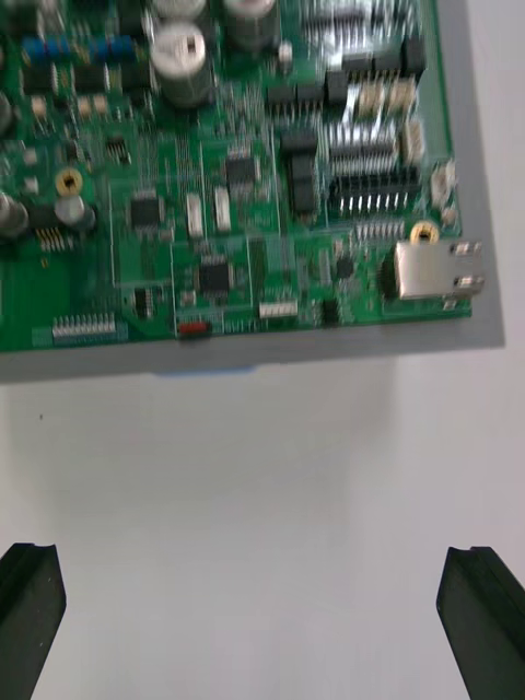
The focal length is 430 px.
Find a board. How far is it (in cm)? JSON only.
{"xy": [333, 166], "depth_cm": 14.2}
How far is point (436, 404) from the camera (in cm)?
27.8
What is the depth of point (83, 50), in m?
0.150
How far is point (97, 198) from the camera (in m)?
0.148
